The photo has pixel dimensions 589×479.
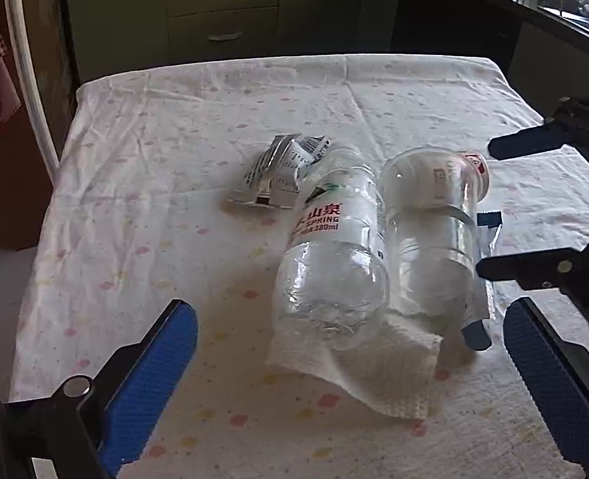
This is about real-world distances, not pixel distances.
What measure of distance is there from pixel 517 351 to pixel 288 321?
0.122m

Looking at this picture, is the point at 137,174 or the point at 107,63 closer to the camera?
the point at 137,174

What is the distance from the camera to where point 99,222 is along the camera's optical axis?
0.287 m

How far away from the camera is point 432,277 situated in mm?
221

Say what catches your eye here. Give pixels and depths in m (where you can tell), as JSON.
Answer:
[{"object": "crumpled foil wrapper", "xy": [280, 169], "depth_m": 0.298}, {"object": "clear cup", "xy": [434, 239]}, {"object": "water bottle", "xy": [333, 251]}, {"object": "counter", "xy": [147, 175], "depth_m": 0.329}, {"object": "paper napkin", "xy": [381, 378], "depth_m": 0.207}]

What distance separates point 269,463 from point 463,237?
169 mm

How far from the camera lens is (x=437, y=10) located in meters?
1.114

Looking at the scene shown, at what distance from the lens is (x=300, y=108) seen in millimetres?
421

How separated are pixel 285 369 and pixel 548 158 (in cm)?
38.6

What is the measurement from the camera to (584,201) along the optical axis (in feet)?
1.079

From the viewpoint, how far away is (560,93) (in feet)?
2.621

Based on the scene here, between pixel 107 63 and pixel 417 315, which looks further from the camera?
pixel 107 63

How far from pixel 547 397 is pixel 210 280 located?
0.218 m

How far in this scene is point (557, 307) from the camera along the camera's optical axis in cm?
24.3

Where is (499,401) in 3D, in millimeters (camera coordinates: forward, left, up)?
(198, -120, -102)

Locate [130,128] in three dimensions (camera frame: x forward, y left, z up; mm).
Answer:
(380, 180, 114)

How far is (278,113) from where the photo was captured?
41.1 cm
